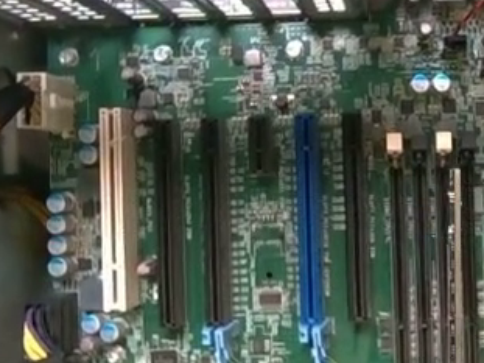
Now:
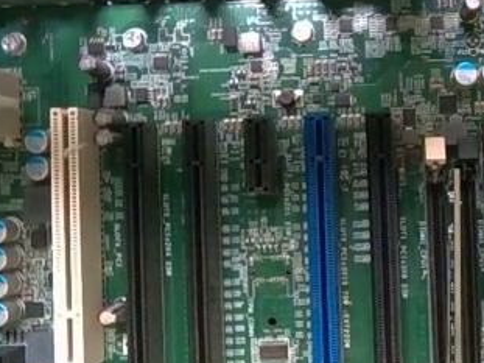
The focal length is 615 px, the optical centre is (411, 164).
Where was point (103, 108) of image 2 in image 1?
[138, 108]
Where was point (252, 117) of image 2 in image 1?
[254, 116]
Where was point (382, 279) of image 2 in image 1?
[354, 243]
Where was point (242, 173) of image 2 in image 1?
[246, 160]
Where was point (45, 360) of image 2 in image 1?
[94, 302]
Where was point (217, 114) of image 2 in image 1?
[227, 113]
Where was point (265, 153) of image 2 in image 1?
[264, 144]
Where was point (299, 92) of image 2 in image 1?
[291, 97]
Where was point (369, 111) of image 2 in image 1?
[345, 111]
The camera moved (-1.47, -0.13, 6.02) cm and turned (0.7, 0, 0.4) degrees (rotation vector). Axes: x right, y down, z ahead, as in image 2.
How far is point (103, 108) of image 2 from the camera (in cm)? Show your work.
In image 1: (138, 108)
Lens distortion: small
Corrected for the turn = (138, 108) rotated by (-0.7, 0, -0.4) degrees = (138, 117)
Parallax in x = 138 - 103 = 35 px
Pixels from centre = 138 - 411 = -273 px
Depth = (focal length · move right - pixels from centre · move ahead) / parallax = (615 · (-1.47) - (-273) · 6.02) / 35 = (-904.05 - (-1643.46)) / 35 = 739.41 / 35 = 21.1 cm
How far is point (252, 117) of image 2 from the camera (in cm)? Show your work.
In image 1: (254, 116)
Lens distortion: small
Corrected for the turn = (254, 116) rotated by (-0.7, 0, -0.4) degrees = (254, 125)
Parallax in y = 125 - 117 = 8 px, too small to triangulate
Depth ≈ 20.7 cm
